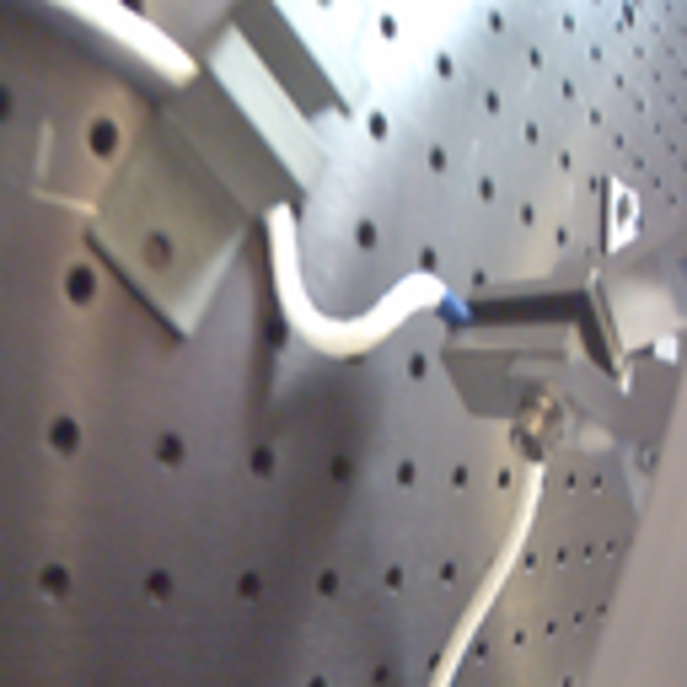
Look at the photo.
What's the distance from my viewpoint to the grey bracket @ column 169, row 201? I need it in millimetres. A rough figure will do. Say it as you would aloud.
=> One hundred nineteen millimetres
